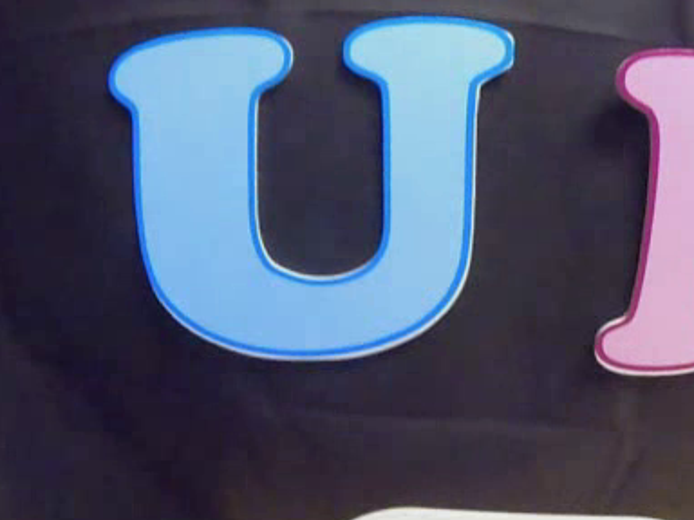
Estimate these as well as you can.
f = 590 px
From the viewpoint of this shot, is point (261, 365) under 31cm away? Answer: No.
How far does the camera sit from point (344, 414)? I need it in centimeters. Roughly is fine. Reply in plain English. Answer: Close to 51cm.
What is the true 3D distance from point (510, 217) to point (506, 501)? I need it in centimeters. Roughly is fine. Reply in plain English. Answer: Around 32cm.
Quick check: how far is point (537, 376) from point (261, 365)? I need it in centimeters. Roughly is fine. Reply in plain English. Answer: Somewhere around 25cm.
